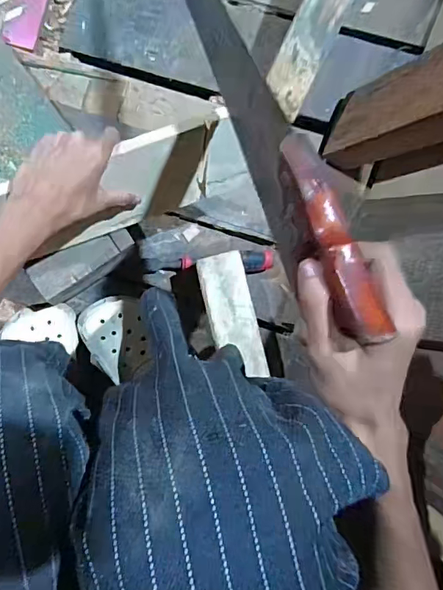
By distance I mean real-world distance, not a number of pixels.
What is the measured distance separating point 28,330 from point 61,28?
452 millimetres

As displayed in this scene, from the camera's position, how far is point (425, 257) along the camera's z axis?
18.39 inches

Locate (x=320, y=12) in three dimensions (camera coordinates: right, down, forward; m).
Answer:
(0.111, -0.335, 0.579)

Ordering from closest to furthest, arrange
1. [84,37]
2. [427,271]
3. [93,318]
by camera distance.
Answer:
[427,271]
[93,318]
[84,37]

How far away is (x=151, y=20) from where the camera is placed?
0.673 metres

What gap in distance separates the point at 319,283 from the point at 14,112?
445mm

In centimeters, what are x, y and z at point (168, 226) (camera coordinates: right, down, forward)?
(-8.0, -9.8, 65.0)

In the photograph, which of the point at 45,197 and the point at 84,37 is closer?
the point at 45,197

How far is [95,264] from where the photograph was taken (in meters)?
0.537

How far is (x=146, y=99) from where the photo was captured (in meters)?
0.650

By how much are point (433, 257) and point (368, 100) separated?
0.880ft

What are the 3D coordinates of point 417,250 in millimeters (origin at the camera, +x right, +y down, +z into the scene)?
(183, -42, 478)

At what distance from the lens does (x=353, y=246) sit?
0.997 feet

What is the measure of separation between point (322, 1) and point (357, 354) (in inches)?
18.72

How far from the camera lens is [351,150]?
2.101ft

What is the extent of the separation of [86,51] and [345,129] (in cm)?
38.7

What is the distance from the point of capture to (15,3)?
0.635 metres

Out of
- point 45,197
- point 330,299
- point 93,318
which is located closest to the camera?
point 330,299

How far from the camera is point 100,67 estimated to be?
0.652 meters

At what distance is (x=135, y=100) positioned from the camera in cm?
65.0

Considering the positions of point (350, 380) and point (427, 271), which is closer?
point (350, 380)

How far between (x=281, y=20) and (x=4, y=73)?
1.287ft
